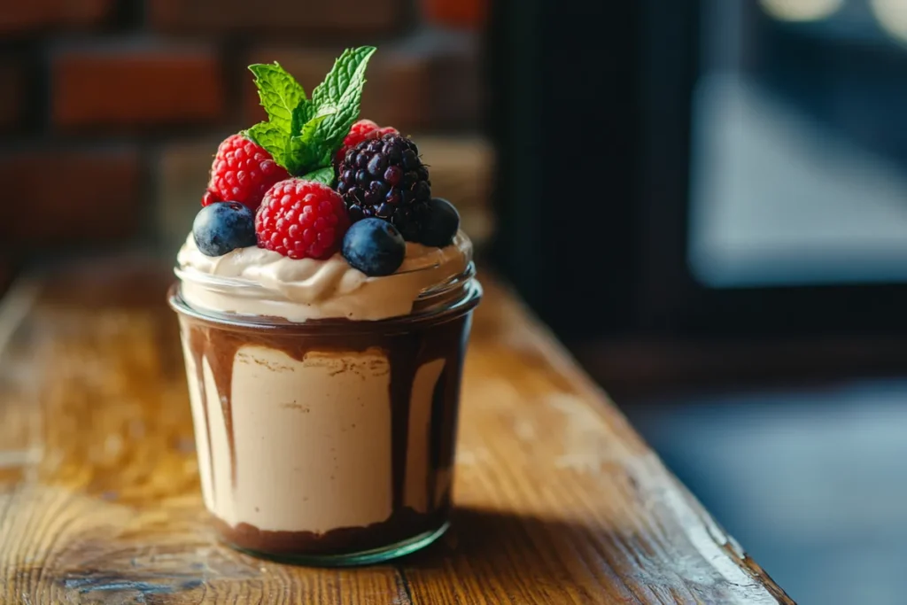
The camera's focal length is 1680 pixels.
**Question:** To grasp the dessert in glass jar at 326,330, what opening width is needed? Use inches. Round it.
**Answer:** 3 in

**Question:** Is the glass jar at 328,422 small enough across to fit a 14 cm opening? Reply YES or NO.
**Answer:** YES

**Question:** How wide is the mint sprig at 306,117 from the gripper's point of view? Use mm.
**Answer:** 29 mm

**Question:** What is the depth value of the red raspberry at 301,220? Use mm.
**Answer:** 387 mm

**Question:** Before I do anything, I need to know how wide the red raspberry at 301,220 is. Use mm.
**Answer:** 22 mm

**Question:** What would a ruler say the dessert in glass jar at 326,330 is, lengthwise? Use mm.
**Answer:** 120 mm

